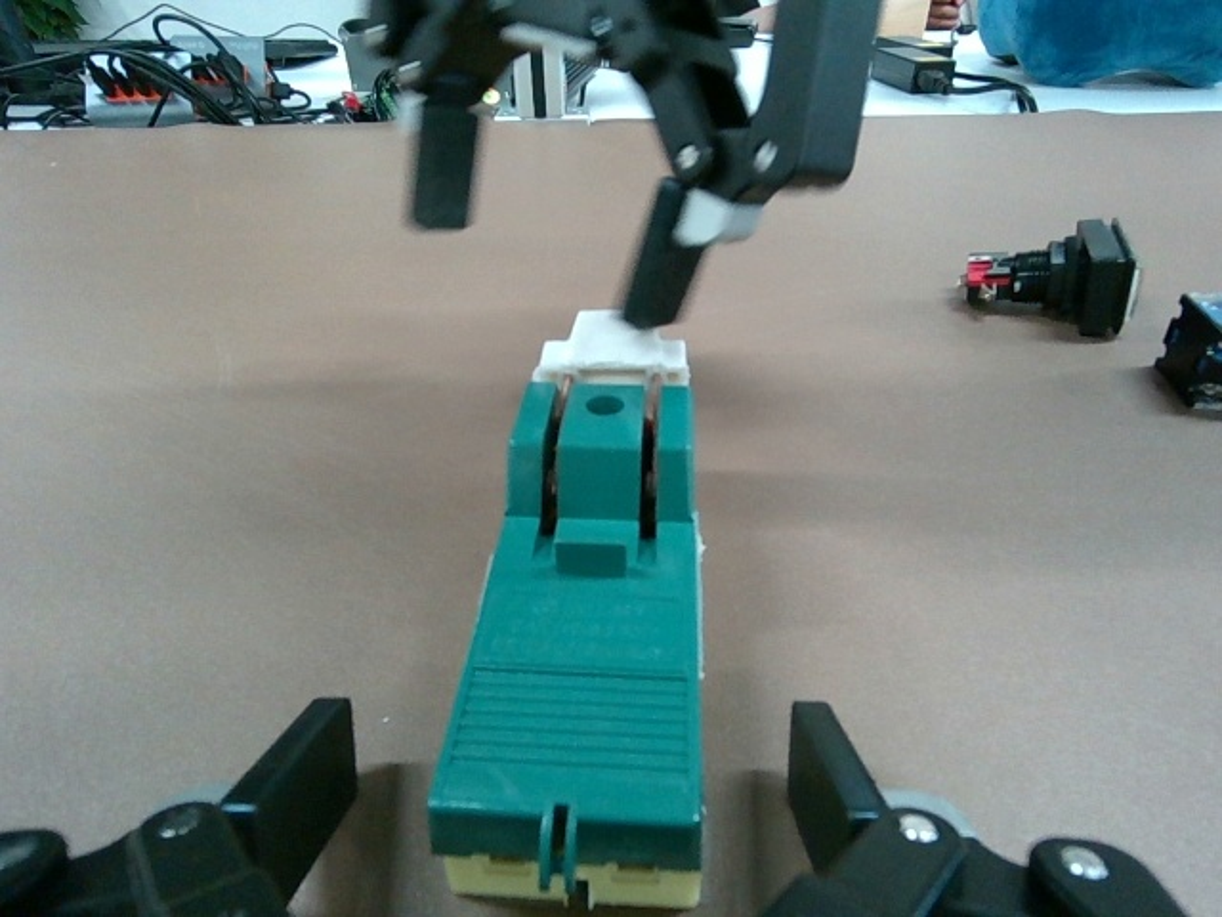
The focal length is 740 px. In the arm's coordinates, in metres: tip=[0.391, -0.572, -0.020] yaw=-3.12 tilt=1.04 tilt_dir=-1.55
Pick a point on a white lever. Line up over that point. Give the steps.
White lever: at (615, 348)
Going straight down, the gripper lands at: (570, 746)
Gap right in the picture: about 0.012 m
Gap up in the picture: about 0.080 m
Picture right, in the arm's axes = (cos(yaw), sin(yaw)) = (cos(-3.12), sin(-3.12)) = (-1.000, -0.022)
Picture up, in the arm's axes = (-sin(yaw), cos(yaw)) = (0.022, -1.000)
Move = gap right * picture right + gap up * picture up = 0.012 * (-1.000, -0.022) + 0.080 * (0.022, -1.000) = (-0.010, -0.080) m
New position = tip + move = (0.391, -0.572) + (-0.010, -0.080) = (0.381, -0.652) m
Distance to move = sqrt((-0.010)^2 + (-0.080)^2) = 0.081 m
Already lined up (within 0.02 m)? 0.081 >= 0.02, so no
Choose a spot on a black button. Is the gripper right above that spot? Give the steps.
Black button: at (1060, 277)
Going straight down, the gripper lands at: (570, 746)
Gap right in the picture: about 0.198 m
Gap up in the picture: about 0.198 m
Picture right, in the arm's axes = (cos(yaw), sin(yaw)) = (cos(-3.12), sin(-3.12)) = (-1.000, -0.022)
Picture up, in the arm's axes = (-sin(yaw), cos(yaw)) = (0.022, -1.000)
Move = gap right * picture right + gap up * picture up = 0.198 * (-1.000, -0.022) + 0.198 * (0.022, -1.000) = (-0.194, -0.202) m
New position = tip + move = (0.391, -0.572) + (-0.194, -0.202) = (0.197, -0.774) m
Distance to move = sqrt((-0.194)^2 + (-0.202)^2) = 0.280 m
Lined up (within 0.02 m)? 0.280 >= 0.02, so no
